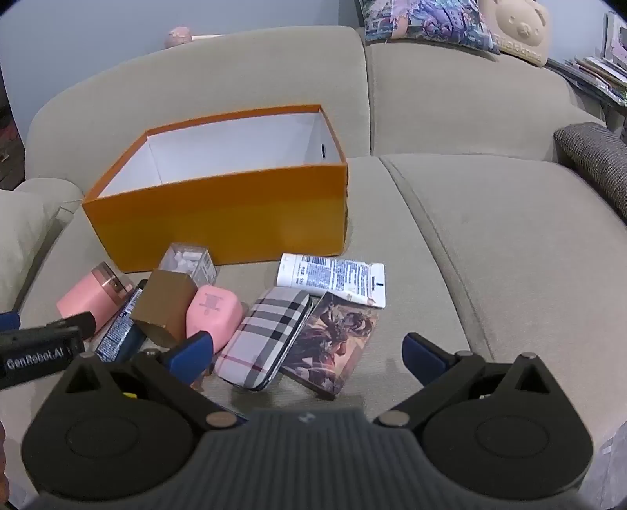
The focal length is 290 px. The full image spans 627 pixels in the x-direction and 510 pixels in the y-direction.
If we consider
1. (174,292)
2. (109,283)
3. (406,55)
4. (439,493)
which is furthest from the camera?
(406,55)

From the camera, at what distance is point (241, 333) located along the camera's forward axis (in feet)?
0.820

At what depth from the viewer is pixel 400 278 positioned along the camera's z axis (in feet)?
1.089

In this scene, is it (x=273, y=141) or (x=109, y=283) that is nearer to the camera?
(x=109, y=283)

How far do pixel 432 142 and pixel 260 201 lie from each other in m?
0.500

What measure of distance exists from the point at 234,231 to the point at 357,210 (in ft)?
0.635

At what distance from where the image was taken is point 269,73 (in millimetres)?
525

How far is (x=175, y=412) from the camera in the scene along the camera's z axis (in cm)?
5.5

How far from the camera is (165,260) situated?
28.4cm

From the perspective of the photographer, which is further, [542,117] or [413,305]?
[542,117]

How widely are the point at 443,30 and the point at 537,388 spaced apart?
2.359ft

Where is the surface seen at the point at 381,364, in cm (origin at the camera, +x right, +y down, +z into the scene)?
(6.6, 9.4, 25.9)

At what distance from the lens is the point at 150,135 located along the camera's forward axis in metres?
0.399

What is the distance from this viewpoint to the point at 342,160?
0.272m

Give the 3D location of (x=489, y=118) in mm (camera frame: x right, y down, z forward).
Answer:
(441, -357, 567)

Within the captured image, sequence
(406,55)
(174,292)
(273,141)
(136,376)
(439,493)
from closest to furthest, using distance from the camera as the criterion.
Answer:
(439,493)
(136,376)
(174,292)
(273,141)
(406,55)

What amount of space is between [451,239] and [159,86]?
669 millimetres

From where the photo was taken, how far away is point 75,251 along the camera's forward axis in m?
0.392

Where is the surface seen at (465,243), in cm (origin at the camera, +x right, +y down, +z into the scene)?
(21.2, -2.7, 36.6)

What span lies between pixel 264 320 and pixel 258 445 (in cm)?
20.8

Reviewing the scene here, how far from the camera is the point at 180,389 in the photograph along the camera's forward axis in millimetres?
67

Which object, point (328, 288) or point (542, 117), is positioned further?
point (542, 117)

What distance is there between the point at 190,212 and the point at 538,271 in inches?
17.81
